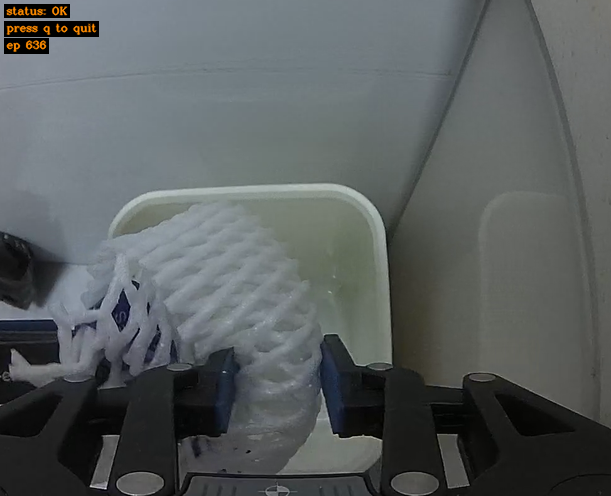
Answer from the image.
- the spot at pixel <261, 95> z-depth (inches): 13
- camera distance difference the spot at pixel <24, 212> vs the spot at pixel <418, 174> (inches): 4
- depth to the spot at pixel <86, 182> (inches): 18
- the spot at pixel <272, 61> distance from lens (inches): 11
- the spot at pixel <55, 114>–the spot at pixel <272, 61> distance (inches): 7
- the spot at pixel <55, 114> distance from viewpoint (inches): 13
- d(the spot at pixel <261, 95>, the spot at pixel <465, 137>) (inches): 6
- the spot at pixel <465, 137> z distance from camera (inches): 11
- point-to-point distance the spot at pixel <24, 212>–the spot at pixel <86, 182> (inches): 6
